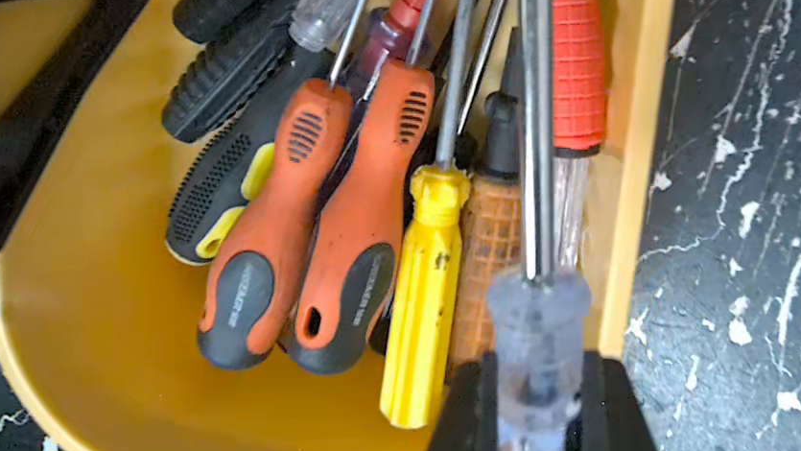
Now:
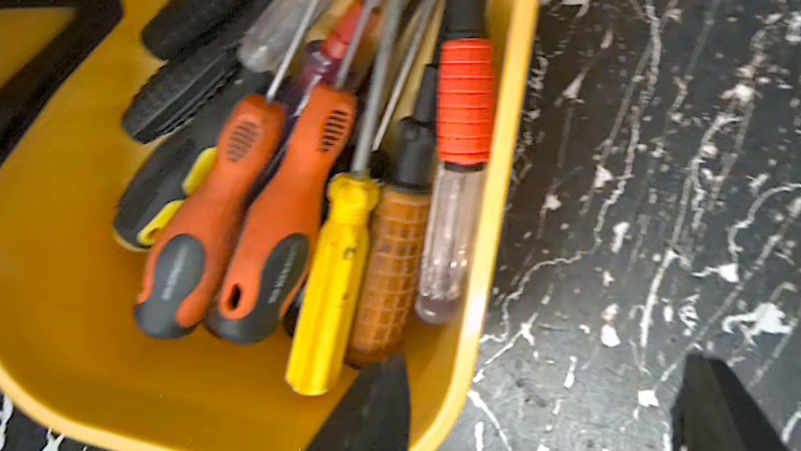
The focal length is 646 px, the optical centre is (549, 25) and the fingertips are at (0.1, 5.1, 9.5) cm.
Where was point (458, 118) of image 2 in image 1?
[567, 93]
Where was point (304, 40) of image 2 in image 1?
[367, 9]
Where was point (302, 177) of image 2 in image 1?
[379, 174]
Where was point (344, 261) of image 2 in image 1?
[437, 270]
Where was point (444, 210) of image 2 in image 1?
[551, 203]
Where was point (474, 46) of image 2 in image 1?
[578, 2]
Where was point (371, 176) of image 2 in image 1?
[459, 166]
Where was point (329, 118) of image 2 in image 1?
[406, 102]
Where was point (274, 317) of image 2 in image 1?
[361, 340]
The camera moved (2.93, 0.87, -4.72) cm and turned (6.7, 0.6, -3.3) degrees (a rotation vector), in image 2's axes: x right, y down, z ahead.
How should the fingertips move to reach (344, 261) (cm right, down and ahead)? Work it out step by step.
In image 1: (437, 270)
Lens distortion: small
Without the rotation = (437, 270) rotated by (-6.7, -0.6, 3.3) degrees = (407, 354)
Shift in y = 354 − 261 = 93 px
Pixels from centre = 354 − 25 = 329 px
Depth = (focal length × move down − pixels from centre × move ahead) / shift = (646 × 0.87 − 329 × (-4.72)) / 93 = (562.02 − (-1552.88)) / 93 = 2114.9 / 93 = 22.7 cm
Right of the camera ≈ -7.2 cm
Down from the camera ≈ 7.7 cm
From the fingertips = (right, down, depth) − fingertips = (-7.2, 7.7, 22.7) − (0.1, 5.1, 9.5) = (-7.3, 2.6, 13.2) cm
Is that point where the fingertips would close? no
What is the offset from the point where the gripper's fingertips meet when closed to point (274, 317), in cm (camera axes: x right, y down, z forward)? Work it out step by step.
In image 1: (361, 340)
Lens distortion: small
Without the rotation = (361, 340) rotated by (-6.7, -0.6, 3.3) degrees = (319, 428)
Shift in y = 428 − 317 = 111 px
Pixels from centre = 428 − 25 = 403 px
Depth = (focal length × move down − pixels from centre × move ahead) / shift = (646 × 0.87 − 403 × (-4.72)) / 111 = (562.02 − (-1902.16)) / 111 = 2464.18 / 111 = 22.2 cm
Right of the camera ≈ -9.4 cm
Down from the camera ≈ 9.4 cm
From the fingertips = (right, down, depth) − fingertips = (-9.4, 9.4, 22.2) − (0.1, 5.1, 9.5) = (-9.5, 4.3, 12.7) cm
Is that point where the fingertips would close? no
